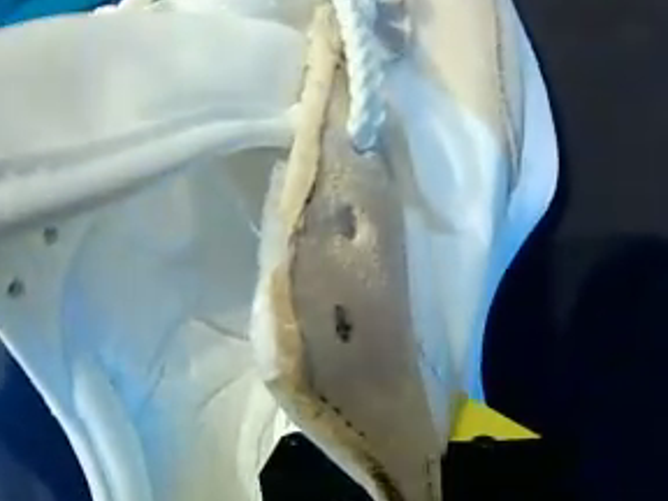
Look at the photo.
From the camera's viewpoint, the farther of pixel 636,453 and pixel 316,430 is pixel 636,453.
Of pixel 286,492 and pixel 641,70, the one nearer the lens is pixel 286,492.
Depth-wise, of pixel 291,402 and pixel 657,223, the nearer is pixel 291,402.
From the look of it, pixel 590,230 is 0.150 meters from the camera.
The Euclidean distance from pixel 291,402 to pixel 657,223 measures 0.137 meters.
